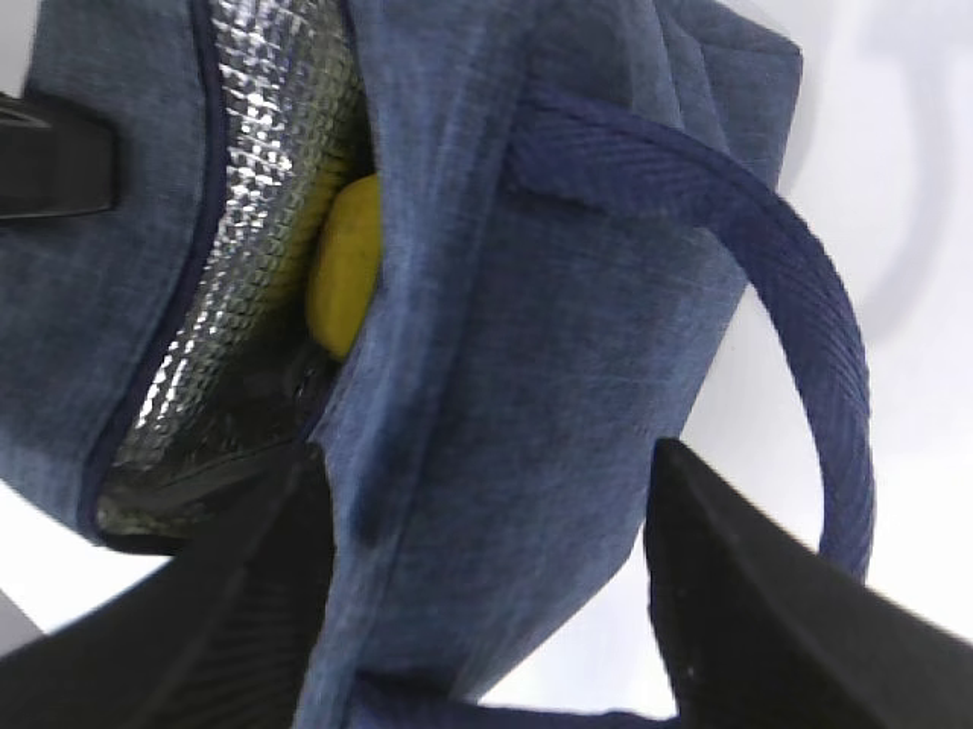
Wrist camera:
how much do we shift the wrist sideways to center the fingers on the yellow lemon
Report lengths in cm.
left: 4.0cm

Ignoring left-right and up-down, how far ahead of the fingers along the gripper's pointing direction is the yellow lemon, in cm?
12.2cm

